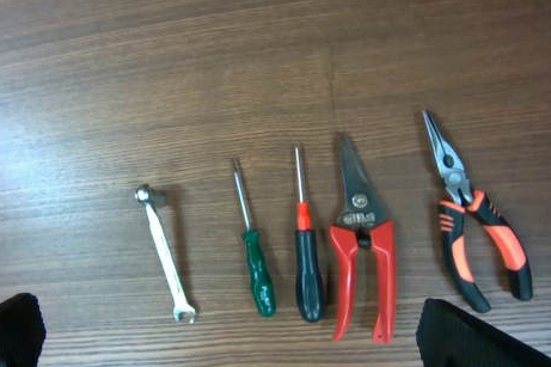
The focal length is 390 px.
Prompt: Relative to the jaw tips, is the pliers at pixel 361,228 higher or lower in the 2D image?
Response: Higher.

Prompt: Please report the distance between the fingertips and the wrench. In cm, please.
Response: 24.3 cm.

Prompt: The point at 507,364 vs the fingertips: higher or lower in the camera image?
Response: Lower.

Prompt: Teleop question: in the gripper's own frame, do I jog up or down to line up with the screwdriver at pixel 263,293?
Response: Down.

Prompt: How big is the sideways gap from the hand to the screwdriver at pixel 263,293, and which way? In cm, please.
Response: Right by 2.7 cm.

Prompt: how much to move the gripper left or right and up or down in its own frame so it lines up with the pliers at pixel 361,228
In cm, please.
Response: Right by 10.7 cm, down by 10.3 cm.

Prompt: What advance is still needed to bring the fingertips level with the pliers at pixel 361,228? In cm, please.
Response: 20.0 cm.

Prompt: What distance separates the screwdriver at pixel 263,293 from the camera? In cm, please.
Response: 32.1 cm.

